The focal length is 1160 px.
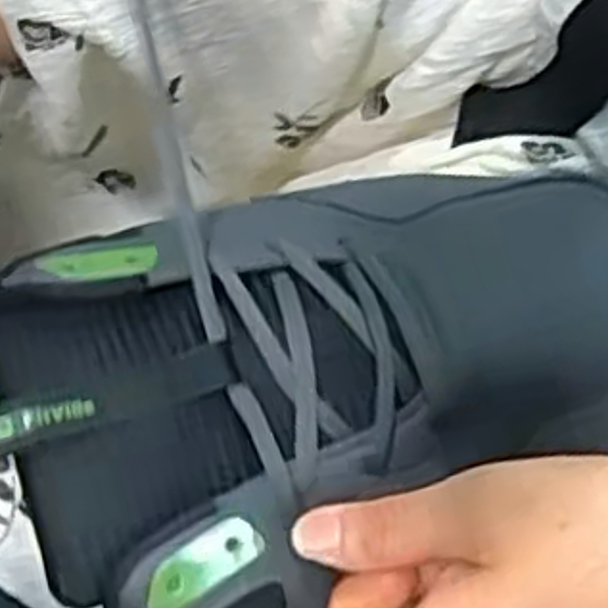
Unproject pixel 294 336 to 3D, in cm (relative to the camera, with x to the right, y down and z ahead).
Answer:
(-0.3, 1.0, 37.0)

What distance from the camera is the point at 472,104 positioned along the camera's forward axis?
1.554ft

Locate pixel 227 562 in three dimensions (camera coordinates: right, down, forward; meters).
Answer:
(-0.023, 0.075, 0.350)

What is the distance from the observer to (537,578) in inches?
12.59

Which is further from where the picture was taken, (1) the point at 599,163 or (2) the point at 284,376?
(1) the point at 599,163

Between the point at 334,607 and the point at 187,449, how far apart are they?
65mm

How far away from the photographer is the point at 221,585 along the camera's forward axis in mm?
352

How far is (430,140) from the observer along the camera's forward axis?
1.595ft

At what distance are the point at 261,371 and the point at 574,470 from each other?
0.311 ft

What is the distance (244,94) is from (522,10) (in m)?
0.121

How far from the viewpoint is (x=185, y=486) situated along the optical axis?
1.151 ft

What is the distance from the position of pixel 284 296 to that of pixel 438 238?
0.061 meters

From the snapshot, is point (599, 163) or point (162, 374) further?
point (599, 163)

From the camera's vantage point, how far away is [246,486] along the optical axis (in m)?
0.352

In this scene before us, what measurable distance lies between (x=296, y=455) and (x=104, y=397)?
0.198 ft

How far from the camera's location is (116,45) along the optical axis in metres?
0.426

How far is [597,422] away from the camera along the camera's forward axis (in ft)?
1.247

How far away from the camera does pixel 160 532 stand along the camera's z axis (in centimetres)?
34.2

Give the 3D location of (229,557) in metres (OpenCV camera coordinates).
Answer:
(-0.023, 0.073, 0.351)

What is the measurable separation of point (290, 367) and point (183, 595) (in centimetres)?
7.4
